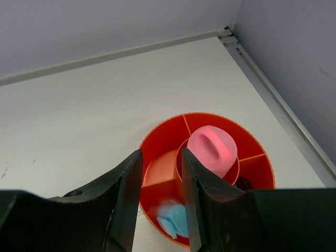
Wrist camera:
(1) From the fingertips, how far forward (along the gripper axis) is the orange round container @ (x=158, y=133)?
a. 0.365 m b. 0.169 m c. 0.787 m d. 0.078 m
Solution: d
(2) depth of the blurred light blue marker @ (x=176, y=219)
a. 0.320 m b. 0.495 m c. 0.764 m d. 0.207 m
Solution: d
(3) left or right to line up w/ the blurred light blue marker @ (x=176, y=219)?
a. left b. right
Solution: b
